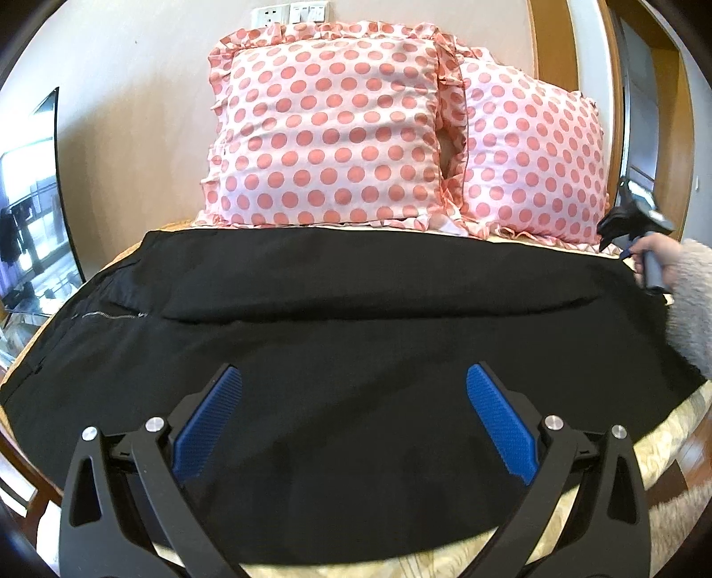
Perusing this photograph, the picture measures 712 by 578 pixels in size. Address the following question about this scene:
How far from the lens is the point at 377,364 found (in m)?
0.180

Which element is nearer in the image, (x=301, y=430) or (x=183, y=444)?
(x=183, y=444)

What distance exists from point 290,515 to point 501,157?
21.84 inches

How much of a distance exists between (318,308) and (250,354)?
67 millimetres

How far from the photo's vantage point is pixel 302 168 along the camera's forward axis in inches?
16.17

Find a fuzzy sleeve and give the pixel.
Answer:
(690, 303)

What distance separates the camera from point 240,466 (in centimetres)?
11.5

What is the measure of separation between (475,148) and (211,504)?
600mm

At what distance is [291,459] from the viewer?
0.400 feet

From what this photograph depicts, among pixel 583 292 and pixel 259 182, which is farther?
pixel 259 182

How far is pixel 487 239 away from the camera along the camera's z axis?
1.387ft

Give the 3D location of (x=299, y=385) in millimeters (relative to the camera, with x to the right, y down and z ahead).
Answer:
(-36, 60, 165)

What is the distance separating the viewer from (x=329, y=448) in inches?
5.09

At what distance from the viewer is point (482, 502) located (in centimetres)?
9.7

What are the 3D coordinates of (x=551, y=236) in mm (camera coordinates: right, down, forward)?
(389, -109, 435)

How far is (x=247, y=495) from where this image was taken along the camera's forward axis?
0.101 meters

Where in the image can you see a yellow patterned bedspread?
(662,430)

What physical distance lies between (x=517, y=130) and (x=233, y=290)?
52.3 cm

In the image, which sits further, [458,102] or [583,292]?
[458,102]
